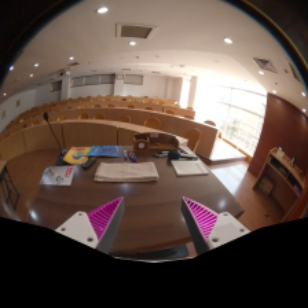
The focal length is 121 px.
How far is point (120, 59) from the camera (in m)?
2.716
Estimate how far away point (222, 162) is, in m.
3.061
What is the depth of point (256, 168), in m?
2.467
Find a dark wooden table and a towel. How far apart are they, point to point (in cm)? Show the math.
Dark wooden table: at (151, 207), depth ≈ 52.9 cm
Towel: at (127, 172), depth ≈ 72.2 cm
Gap in the image plane ≈ 20.6 cm
Depth gap = 72.2 - 52.9 = 19.3 cm
Straight-line distance = √(gap in the image plane² + depth gap²) = √(20.6² + 19.3²) = 28.2 cm
